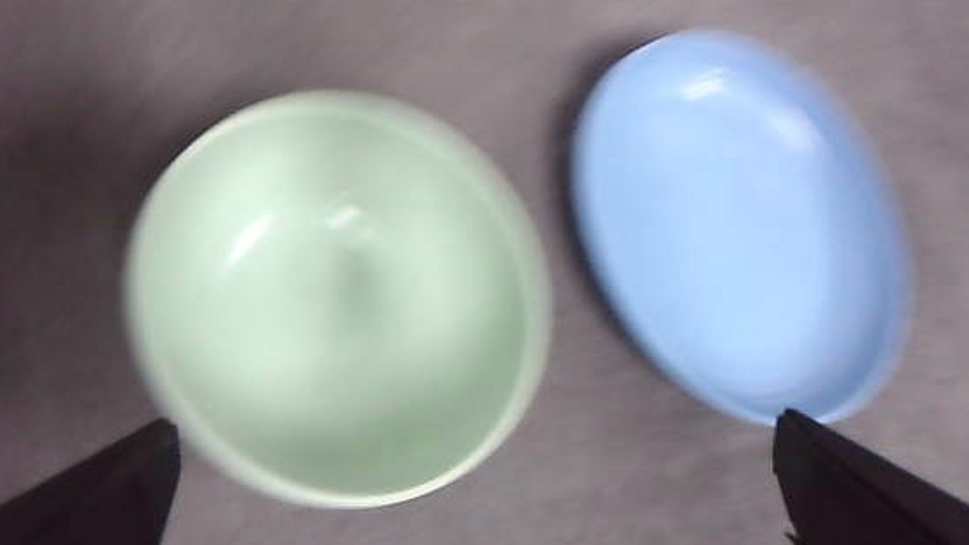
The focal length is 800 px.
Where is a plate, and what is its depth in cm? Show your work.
Location: (742, 222)
Edge pixels: (643, 46), (841, 418)
Size in pixels = sqrt((841 - 643)**2 + (418 - 46)**2) = 421 px
True size ~ 20.2 cm
Distance from the camera = focal length * true size / size in pixels = 800 * 20.2 / 421 = 38.4 cm
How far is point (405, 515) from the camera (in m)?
0.30
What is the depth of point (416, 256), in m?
0.33
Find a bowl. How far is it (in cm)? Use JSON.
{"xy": [339, 299], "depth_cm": 31.9}
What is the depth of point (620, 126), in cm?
39.5
